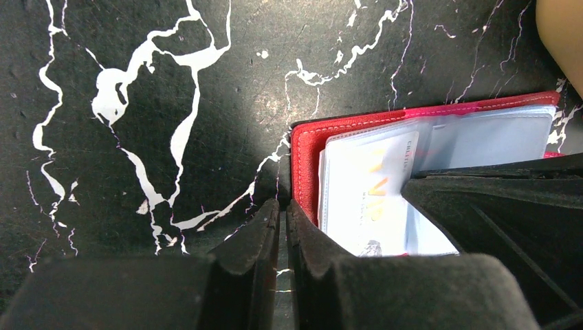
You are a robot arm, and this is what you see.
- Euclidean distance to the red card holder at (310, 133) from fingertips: 3.9 cm.
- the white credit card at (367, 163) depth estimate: 14.3 cm.
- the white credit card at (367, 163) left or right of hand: Right.
